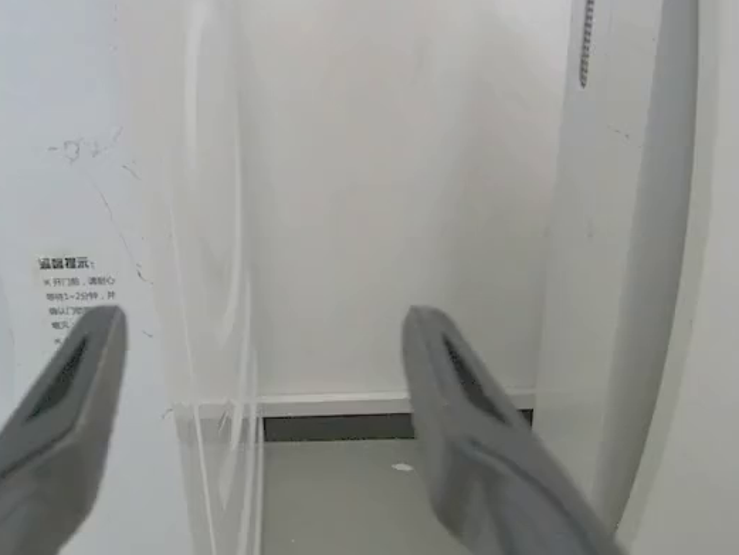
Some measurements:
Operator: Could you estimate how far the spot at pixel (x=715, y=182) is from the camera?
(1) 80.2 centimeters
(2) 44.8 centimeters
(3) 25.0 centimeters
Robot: 2
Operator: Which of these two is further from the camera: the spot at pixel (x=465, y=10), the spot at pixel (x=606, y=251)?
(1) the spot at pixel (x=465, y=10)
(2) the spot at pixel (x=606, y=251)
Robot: 1
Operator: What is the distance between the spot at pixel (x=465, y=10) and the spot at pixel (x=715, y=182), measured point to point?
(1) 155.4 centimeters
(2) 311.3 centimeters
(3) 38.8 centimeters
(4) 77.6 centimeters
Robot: 3
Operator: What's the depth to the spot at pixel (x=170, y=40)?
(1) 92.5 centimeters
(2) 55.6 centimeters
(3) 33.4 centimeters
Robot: 3
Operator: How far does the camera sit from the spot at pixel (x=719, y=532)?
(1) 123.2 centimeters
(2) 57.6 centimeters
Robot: 2
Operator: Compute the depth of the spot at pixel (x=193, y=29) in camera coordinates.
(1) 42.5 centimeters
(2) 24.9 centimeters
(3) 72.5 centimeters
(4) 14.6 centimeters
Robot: 1
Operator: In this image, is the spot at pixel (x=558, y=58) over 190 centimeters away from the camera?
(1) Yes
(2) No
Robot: 2
